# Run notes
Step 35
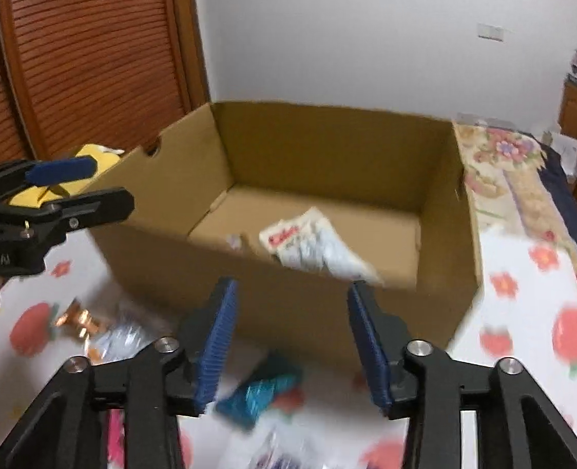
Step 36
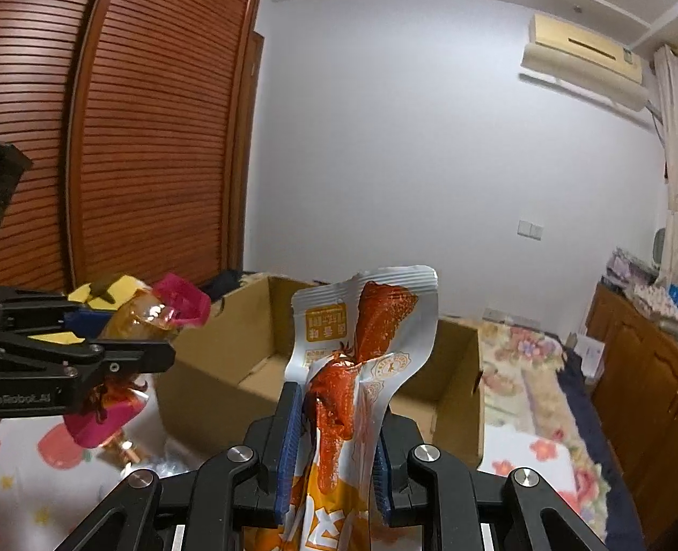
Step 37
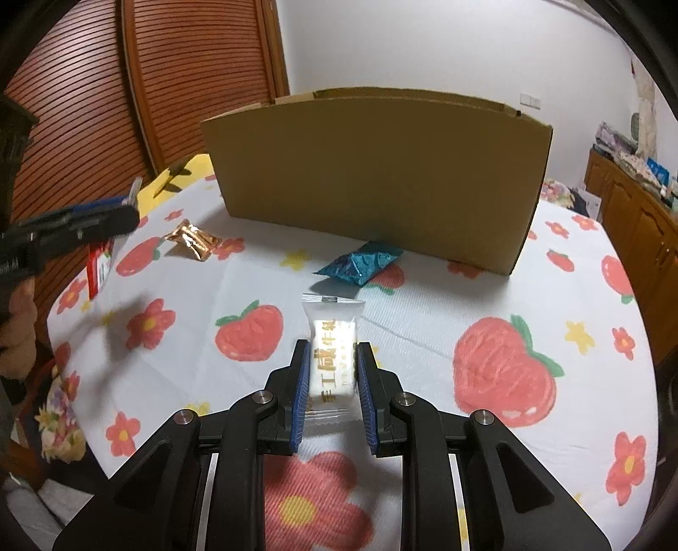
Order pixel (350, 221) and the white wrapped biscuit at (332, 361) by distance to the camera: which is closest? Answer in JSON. {"value": "white wrapped biscuit at (332, 361)"}
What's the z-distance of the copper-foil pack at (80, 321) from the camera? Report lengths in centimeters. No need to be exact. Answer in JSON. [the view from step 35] {"value_cm": 25}
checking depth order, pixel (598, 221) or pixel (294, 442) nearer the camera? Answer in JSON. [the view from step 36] {"value": "pixel (294, 442)"}
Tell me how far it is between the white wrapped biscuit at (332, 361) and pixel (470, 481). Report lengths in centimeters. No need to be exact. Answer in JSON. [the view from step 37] {"value_cm": 7}
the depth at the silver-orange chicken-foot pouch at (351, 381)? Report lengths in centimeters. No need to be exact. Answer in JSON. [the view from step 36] {"value_cm": 11}
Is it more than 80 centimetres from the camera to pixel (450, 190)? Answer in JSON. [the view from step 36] {"value": true}
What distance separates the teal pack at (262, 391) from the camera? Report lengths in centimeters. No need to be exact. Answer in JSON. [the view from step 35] {"value_cm": 21}
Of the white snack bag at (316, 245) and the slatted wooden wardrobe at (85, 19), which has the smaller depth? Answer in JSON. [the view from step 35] {"value": "white snack bag"}
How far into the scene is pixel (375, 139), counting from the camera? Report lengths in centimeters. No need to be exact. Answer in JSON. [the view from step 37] {"value_cm": 16}
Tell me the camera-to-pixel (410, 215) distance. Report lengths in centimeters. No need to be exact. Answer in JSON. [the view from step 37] {"value_cm": 19}
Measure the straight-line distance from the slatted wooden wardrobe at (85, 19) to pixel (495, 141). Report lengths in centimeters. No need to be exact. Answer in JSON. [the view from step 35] {"value_cm": 151}
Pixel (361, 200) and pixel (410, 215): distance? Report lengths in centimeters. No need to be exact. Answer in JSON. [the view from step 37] {"value_cm": 4}
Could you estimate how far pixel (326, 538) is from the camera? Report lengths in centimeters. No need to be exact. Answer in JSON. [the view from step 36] {"value_cm": 7}
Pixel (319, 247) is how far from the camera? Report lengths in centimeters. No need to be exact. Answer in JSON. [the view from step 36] {"value_cm": 230}
